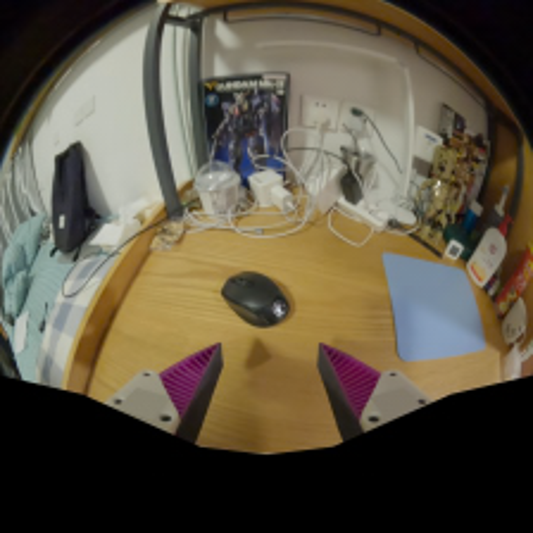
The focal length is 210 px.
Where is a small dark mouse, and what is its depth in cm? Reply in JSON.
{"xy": [255, 298], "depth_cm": 26.1}
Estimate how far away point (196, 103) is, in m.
0.34
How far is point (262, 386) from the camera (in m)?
0.21
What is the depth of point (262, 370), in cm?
22.8
